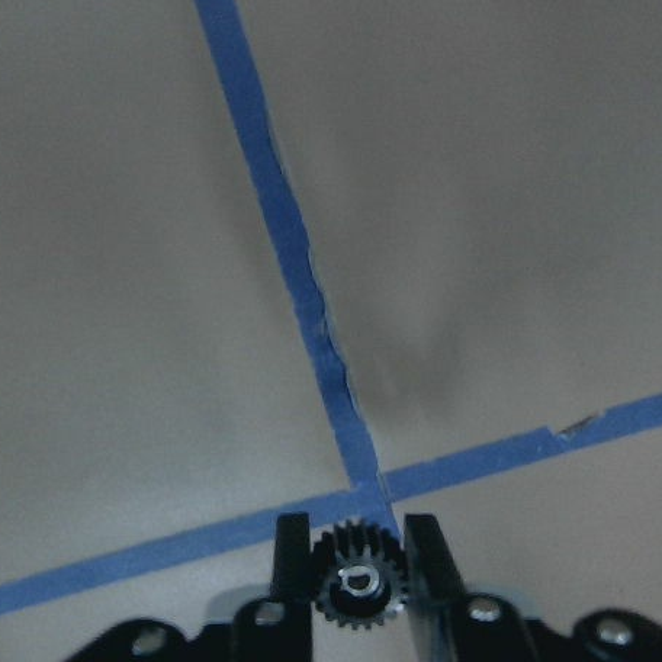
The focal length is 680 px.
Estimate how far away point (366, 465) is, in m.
0.197
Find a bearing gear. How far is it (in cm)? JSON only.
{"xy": [359, 561], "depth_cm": 13.8}
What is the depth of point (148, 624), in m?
0.108
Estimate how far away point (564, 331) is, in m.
0.189
